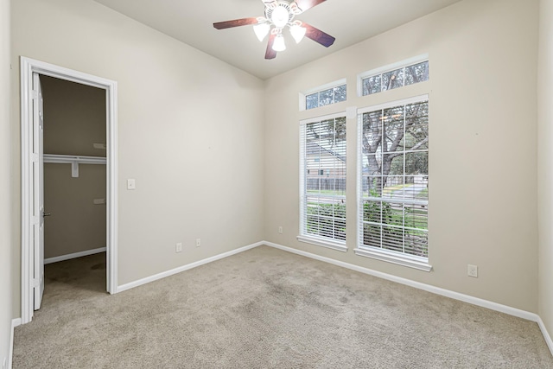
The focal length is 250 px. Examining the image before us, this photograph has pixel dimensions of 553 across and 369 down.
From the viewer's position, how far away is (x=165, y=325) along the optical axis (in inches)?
85.6

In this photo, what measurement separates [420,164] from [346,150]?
37.2 inches

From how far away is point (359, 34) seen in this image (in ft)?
10.3

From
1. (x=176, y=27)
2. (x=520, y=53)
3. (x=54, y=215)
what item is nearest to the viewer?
(x=520, y=53)

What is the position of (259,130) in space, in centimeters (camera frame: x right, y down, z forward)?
(-31, -98, 454)

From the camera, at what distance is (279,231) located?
175 inches

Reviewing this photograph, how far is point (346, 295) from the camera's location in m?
2.72

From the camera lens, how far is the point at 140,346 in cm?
191

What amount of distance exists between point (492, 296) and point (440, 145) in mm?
1597

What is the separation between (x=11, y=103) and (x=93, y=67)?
0.80 meters

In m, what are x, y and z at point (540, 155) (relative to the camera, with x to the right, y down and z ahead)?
(2.29, -0.25, 2.14)

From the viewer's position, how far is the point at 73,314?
2.30 m

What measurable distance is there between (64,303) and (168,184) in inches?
63.0

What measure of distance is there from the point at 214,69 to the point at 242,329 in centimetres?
348

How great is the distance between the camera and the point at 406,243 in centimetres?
307

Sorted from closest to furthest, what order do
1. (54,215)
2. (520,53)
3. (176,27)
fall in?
(520,53), (176,27), (54,215)

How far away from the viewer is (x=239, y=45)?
3.40 meters

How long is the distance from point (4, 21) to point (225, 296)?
2.82m

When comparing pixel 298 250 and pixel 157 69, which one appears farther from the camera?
pixel 298 250

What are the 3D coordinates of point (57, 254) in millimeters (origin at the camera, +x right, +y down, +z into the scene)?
(-3393, 1084, 3828)

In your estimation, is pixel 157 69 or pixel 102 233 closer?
pixel 157 69

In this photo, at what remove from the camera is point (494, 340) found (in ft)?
6.50

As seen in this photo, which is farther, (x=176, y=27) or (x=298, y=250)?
(x=298, y=250)
